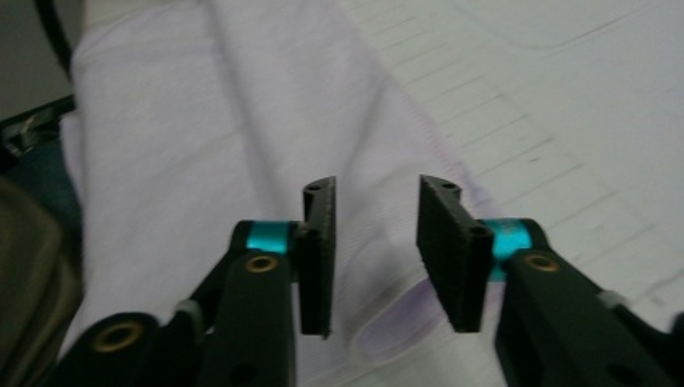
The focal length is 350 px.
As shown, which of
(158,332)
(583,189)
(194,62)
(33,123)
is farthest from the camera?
(33,123)

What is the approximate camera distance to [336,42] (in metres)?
0.24

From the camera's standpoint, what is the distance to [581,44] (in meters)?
0.21

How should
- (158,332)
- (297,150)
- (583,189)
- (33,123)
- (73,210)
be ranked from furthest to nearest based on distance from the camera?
(33,123), (73,210), (297,150), (583,189), (158,332)

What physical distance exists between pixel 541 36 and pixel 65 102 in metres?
1.44

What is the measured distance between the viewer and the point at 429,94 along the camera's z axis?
0.686ft

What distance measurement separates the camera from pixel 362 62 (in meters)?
0.23

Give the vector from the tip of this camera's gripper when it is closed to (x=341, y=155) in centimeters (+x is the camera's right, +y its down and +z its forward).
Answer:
(-0.9, -2.7, 7.8)

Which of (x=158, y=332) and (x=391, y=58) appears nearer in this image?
(x=158, y=332)

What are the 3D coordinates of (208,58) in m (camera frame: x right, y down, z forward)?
(-0.100, -0.102, 0.264)

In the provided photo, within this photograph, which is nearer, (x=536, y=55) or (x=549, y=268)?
(x=549, y=268)

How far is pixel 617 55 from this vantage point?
205 mm

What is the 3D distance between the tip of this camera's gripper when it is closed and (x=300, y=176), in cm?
8.3

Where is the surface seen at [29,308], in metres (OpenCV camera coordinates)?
(-0.228, 0.085, 0.255)

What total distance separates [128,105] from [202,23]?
10.0 centimetres

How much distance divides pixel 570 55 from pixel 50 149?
0.48 meters

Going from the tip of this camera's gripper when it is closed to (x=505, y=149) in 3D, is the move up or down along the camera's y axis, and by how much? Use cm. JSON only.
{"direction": "up", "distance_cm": 2.9}

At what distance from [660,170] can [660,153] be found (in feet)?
0.03

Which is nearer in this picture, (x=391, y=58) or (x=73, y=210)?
(x=391, y=58)

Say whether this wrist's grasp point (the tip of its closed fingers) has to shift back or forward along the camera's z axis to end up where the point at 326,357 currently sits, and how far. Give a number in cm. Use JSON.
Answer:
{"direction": "forward", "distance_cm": 2.8}

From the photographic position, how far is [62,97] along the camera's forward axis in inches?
47.44

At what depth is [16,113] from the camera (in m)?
1.18

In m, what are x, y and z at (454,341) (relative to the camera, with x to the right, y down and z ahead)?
(0.044, 0.057, 0.135)

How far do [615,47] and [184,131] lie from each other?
10.63 inches

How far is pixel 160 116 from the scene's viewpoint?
0.24 meters

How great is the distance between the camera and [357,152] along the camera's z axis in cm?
18.3

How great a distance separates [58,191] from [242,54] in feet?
0.81
